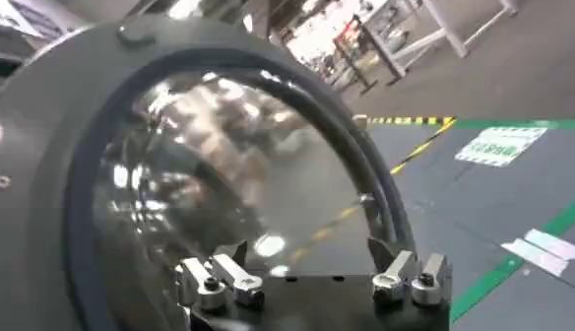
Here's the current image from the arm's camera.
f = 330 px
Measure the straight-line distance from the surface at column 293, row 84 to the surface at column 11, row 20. about 315.6 cm
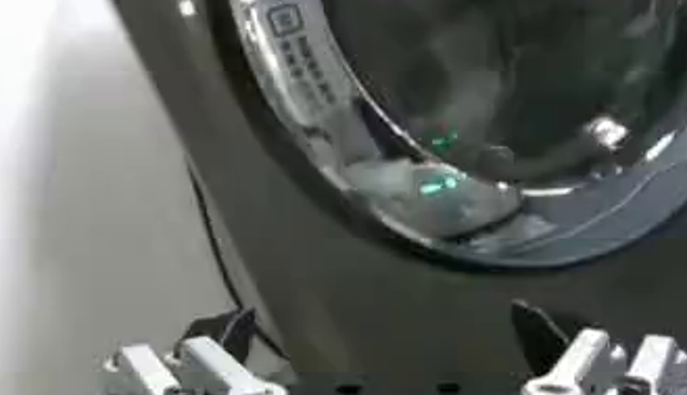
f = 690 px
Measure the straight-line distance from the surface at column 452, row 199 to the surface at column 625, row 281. about 19.1 cm
